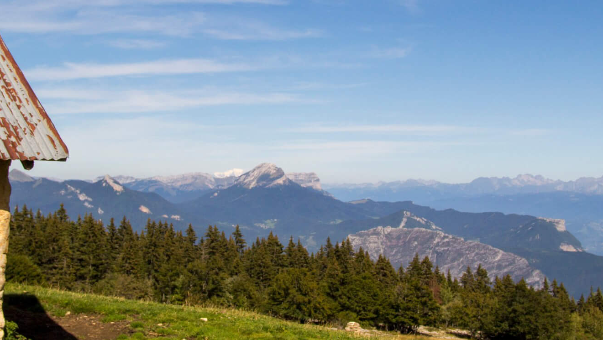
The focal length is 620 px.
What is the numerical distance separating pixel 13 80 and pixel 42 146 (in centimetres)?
243

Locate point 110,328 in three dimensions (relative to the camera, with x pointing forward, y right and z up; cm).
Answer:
(1854, -575, -472)

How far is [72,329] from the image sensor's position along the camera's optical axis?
1807cm

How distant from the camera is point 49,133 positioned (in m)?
12.6

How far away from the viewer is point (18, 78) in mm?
13547

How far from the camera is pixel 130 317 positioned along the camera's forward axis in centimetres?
2018

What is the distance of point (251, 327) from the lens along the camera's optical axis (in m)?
19.6

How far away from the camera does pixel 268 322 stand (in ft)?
70.5

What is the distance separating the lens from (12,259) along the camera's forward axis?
4824 centimetres

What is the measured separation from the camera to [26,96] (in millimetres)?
13233

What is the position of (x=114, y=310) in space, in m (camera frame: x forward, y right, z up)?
(20.93, -6.36, -4.70)

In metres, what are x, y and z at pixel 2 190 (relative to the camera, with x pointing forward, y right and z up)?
(12.06, -5.97, -0.41)

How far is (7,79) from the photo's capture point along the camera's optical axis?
1339cm
